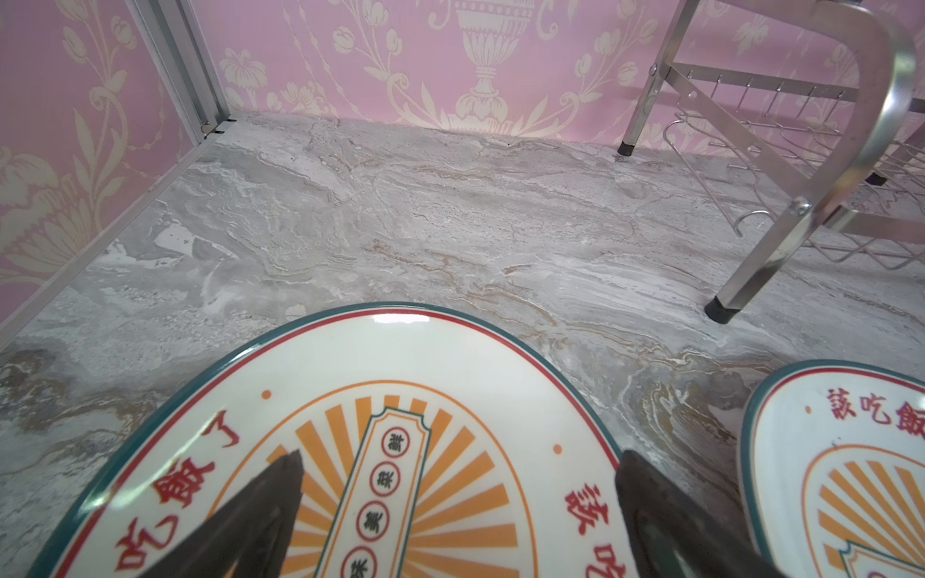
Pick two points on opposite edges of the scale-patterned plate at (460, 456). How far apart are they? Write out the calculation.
Real size ~ 19.1 cm
Edge pixels: (128, 440), (612, 440)
Size in pixels = 612 - 128 = 484 px
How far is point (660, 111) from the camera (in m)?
0.408
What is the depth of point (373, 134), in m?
0.351
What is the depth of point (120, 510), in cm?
11.2
